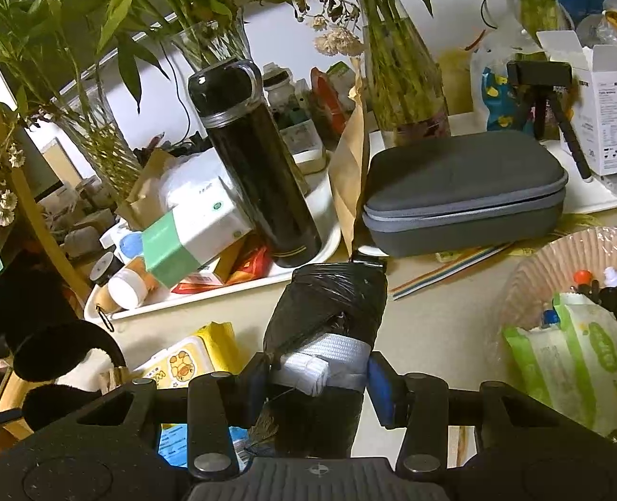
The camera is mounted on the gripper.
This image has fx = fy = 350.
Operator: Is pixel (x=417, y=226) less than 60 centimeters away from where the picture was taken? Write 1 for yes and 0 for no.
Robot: 1
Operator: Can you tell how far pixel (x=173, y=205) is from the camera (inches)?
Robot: About 20.3 inches
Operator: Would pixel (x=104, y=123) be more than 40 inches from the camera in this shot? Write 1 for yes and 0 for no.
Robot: 0
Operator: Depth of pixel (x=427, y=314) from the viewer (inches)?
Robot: About 12.5 inches
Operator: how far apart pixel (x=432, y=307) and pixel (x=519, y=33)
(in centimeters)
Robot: About 41.4 centimeters
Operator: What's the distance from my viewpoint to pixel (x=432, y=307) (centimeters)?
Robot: About 32.1 centimeters
